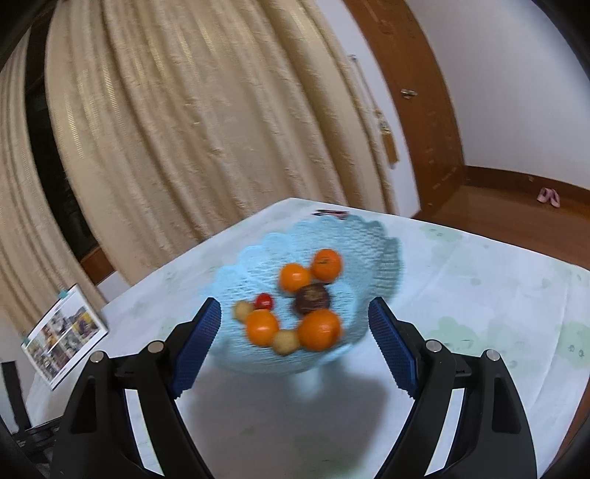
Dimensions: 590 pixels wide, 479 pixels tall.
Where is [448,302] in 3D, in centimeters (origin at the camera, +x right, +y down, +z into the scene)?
(13.9, 5.4, 16.3)

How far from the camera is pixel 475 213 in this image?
134.3 cm

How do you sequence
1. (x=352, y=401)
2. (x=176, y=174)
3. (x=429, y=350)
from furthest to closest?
(x=176, y=174), (x=352, y=401), (x=429, y=350)

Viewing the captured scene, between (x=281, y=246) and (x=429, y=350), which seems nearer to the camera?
(x=429, y=350)

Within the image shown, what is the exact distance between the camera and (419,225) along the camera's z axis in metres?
0.279

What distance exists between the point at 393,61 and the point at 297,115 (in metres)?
1.003

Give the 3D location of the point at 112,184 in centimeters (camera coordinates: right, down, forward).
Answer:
(-60.0, -19.2, 56.1)

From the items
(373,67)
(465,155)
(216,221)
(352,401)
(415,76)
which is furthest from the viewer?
(465,155)

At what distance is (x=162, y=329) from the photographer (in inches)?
12.13

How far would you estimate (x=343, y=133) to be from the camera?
82.1 centimetres

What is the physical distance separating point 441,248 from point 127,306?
0.638 metres

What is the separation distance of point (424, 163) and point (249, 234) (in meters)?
1.447

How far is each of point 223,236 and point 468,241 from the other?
50.6 centimetres

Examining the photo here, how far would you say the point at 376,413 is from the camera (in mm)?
114

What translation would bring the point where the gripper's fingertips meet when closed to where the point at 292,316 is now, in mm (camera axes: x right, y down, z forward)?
(-1, 43, 103)

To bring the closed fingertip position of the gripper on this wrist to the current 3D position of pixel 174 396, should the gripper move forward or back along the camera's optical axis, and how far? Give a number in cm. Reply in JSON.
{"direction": "back", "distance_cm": 7.4}

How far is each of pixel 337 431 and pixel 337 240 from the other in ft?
0.692

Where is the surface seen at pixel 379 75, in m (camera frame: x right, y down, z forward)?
(0.517, -0.988, 1.010)

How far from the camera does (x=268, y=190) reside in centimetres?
86.6

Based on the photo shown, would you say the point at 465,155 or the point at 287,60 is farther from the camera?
the point at 465,155

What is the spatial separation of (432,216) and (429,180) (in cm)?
29.2

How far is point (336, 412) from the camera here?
127mm

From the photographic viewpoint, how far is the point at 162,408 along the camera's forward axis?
42mm

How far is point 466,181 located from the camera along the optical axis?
1.746 meters

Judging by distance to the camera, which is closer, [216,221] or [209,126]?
[209,126]

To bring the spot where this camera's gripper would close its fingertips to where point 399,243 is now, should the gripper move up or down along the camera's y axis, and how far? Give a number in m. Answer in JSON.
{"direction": "up", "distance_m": 0.035}

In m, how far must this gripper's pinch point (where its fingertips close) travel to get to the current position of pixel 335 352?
0.038
